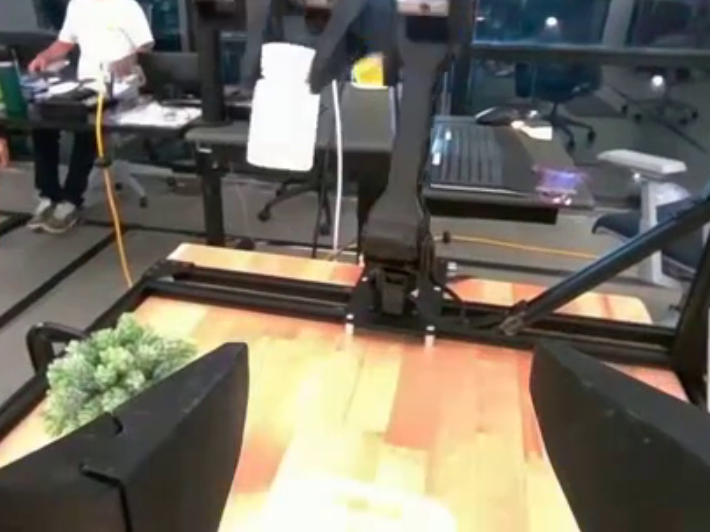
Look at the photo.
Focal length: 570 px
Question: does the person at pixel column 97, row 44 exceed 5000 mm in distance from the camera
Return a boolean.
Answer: false

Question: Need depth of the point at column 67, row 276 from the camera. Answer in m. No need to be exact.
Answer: 2.75 m

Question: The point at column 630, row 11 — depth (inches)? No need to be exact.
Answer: 136 in

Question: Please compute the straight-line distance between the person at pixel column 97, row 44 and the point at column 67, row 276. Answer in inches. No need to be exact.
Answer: 44 in

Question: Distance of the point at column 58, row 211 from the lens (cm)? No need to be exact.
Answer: 330 cm

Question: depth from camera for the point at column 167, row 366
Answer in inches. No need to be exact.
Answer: 20 in

